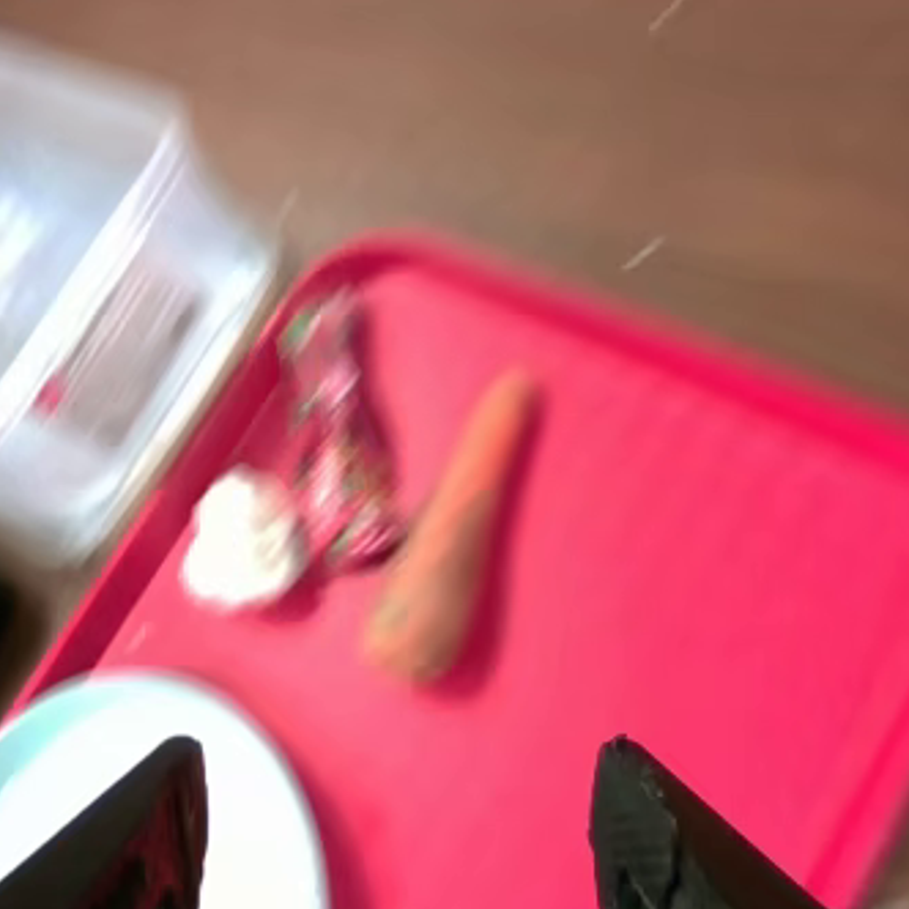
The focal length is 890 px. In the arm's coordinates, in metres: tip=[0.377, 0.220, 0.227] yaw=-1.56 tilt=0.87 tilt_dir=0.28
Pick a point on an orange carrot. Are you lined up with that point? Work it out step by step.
Orange carrot: pixel (423, 617)
Spot straight below the gripper: (614, 813)
Gap right in the picture ~ -0.059 m
Gap up in the picture ~ 0.065 m
Picture right, in the arm's axes = (cos(yaw), sin(yaw)) = (cos(-1.56), sin(-1.56)) = (0.011, -1.000)
Picture up, in the arm's axes = (-sin(yaw), cos(yaw)) = (1.000, 0.011)
Move = gap right * picture right + gap up * picture up = -0.059 * (0.011, -1.000) + 0.065 * (1.000, 0.011) = (0.064, 0.060) m
New position = tip + move = (0.377, 0.220) + (0.064, 0.060) = (0.441, 0.280) m
Distance to move = sqrt(0.064**2 + 0.060**2) = 0.088 m
Lined up (within 0.02 m)? 0.088 >= 0.02, so no
